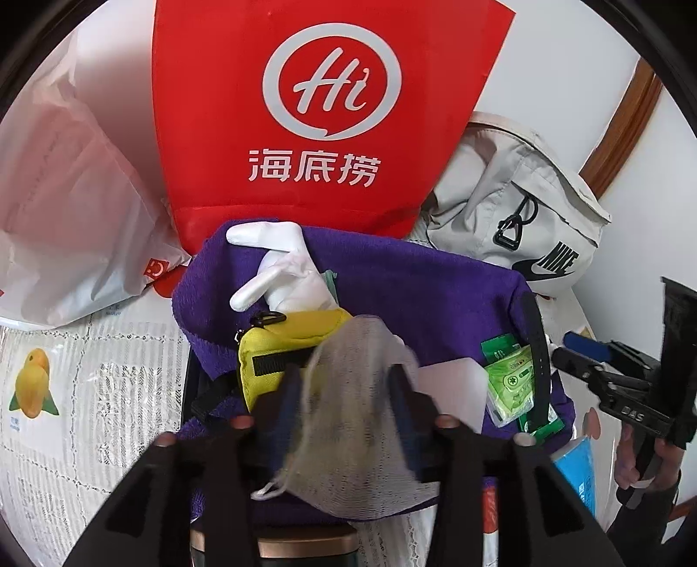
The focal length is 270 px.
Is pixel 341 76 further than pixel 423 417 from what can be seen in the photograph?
Yes

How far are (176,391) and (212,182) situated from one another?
0.150 m

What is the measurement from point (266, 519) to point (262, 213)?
0.206m

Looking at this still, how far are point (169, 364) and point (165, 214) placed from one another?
5.12 inches

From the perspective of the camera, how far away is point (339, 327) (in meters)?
0.144

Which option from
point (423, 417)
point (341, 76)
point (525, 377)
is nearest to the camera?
point (423, 417)

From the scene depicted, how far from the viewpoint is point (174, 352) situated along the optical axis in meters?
0.166

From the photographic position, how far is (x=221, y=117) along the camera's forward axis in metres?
0.122

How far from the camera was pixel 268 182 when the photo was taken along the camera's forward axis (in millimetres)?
177

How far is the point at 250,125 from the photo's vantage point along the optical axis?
13.4 centimetres

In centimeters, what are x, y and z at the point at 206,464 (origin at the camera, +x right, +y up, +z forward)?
(-4.2, -4.9, 6.3)

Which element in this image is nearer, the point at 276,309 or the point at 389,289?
the point at 276,309

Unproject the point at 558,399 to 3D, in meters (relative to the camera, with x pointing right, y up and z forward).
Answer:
(0.224, -0.100, 0.200)

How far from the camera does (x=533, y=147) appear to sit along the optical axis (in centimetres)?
16.8

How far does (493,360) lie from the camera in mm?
230

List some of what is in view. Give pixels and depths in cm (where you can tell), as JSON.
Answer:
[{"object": "white plastic bag", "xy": [65, 210]}, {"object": "red Haidilao paper bag", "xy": [323, 114], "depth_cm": 13.8}, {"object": "white glove", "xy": [283, 271], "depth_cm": 17.1}, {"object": "purple towel", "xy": [414, 284], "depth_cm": 25.3}, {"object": "blue packet", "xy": [580, 467]}, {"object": "yellow pouch", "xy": [279, 345], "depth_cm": 13.2}]

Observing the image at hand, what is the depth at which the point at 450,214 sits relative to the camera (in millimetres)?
266

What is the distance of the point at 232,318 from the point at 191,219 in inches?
3.69
